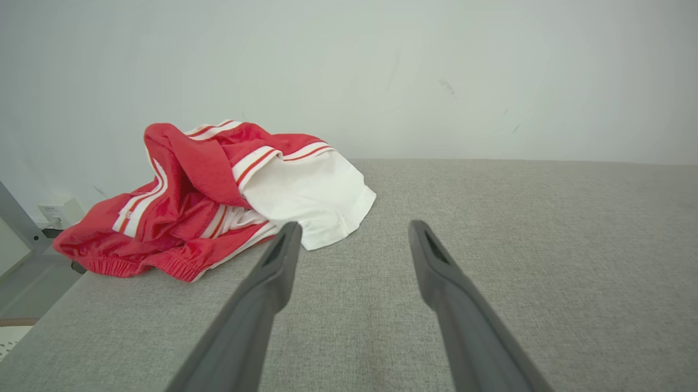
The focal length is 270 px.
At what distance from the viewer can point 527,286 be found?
201mm

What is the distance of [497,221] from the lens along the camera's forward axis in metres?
0.26

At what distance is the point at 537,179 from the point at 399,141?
305 millimetres

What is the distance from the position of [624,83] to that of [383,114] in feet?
1.60

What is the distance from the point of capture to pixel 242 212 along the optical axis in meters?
0.26

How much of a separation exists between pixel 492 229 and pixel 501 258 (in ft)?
0.12

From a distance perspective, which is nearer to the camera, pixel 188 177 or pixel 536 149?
pixel 188 177

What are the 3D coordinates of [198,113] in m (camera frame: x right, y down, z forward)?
(-0.334, -0.168, 0.598)

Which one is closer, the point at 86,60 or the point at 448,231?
the point at 448,231

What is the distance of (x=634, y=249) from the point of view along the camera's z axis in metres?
0.23

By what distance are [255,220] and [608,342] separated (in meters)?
0.28

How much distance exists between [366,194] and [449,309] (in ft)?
0.76

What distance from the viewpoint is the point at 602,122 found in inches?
21.71

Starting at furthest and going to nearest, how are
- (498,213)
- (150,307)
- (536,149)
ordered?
(536,149)
(498,213)
(150,307)

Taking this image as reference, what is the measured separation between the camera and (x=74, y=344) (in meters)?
0.19

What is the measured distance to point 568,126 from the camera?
56.2cm

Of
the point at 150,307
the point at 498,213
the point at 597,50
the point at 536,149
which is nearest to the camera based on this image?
the point at 150,307

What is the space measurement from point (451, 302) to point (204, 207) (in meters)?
0.22

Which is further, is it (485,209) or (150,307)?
(485,209)

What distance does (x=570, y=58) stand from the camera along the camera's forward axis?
491 mm

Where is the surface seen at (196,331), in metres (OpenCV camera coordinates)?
(-0.109, 0.104, 0.190)

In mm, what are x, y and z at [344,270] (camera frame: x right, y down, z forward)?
(-3, 69, 224)

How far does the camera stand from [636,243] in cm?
23.0
